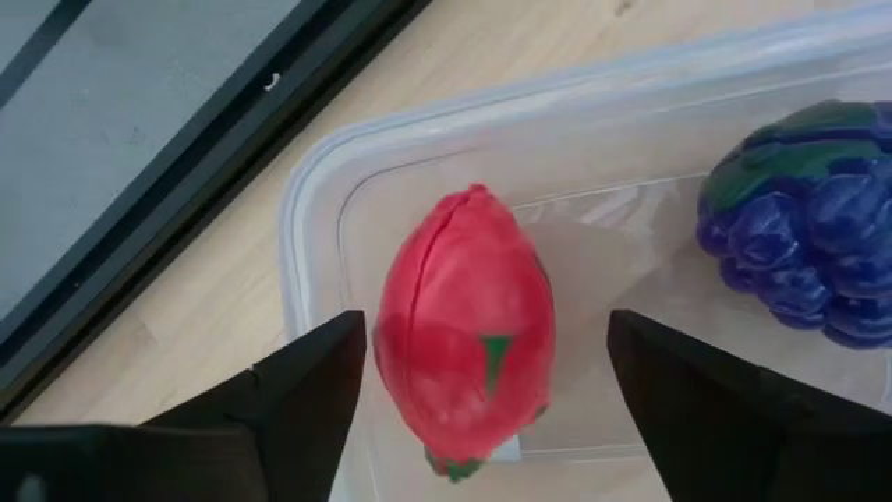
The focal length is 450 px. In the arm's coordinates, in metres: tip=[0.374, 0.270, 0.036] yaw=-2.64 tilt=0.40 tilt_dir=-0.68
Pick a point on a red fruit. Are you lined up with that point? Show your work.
Red fruit: at (467, 328)
Spot straight below the gripper: (491, 334)
Offset right in the image ≈ -0.004 m
Offset up in the image ≈ 0.002 m
Image right, in the arm's axes = (cos(yaw), sin(yaw)) = (cos(-2.64), sin(-2.64)) = (-0.877, -0.481)
Image up, in the arm's axes = (-sin(yaw), cos(yaw)) = (0.481, -0.877)
Move = offset right × image right + offset up × image up = -0.004 × (-0.877, -0.481) + 0.002 × (0.481, -0.877) = (0.004, 0.000) m
New position = tip + move = (0.374, 0.270) + (0.004, 0.000) = (0.378, 0.270) m
Length of the move = √(0.004² + 0.000²) = 0.004 m
Lined up (within 0.02 m)? 0.004 < 0.02, so yes
